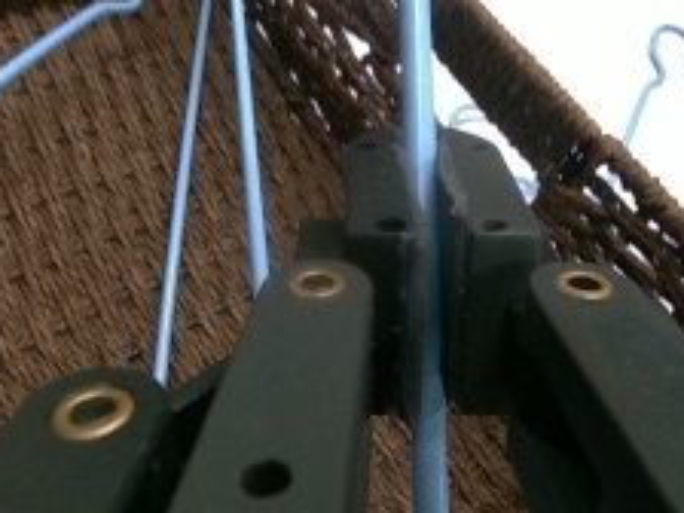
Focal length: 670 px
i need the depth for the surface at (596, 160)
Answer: Approx. 21.0 centimetres
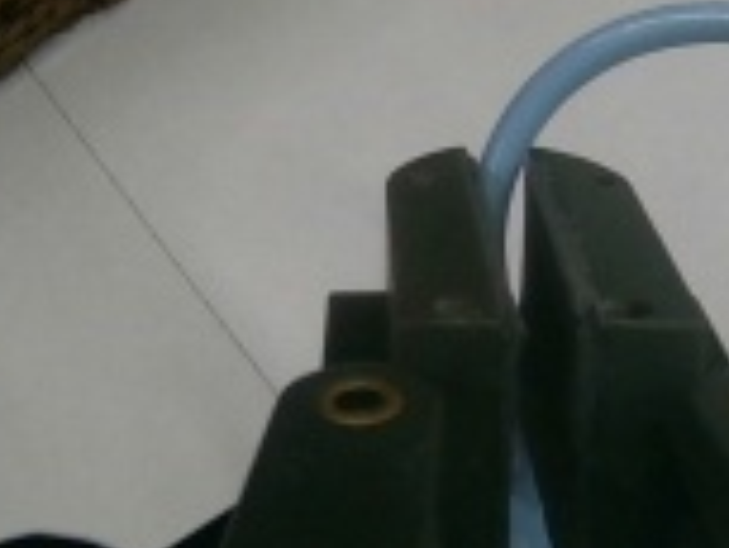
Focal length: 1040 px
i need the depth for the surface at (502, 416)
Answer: Approx. 7.8 centimetres
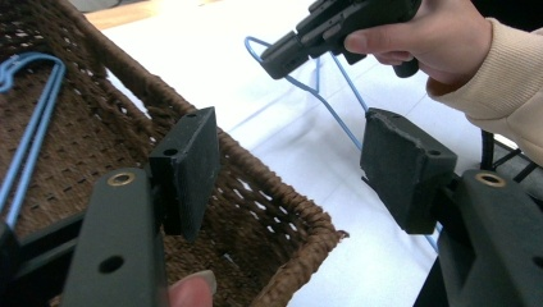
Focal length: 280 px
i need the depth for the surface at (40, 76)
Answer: Approx. 31.2 centimetres
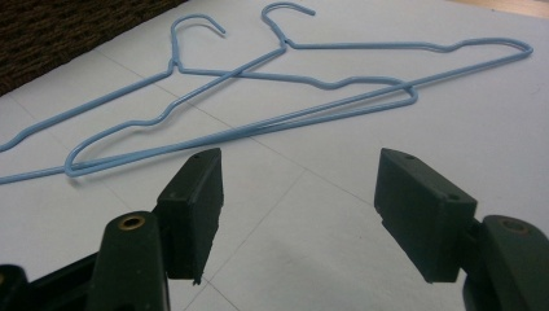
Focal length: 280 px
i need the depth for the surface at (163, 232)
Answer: Approx. 6.9 centimetres
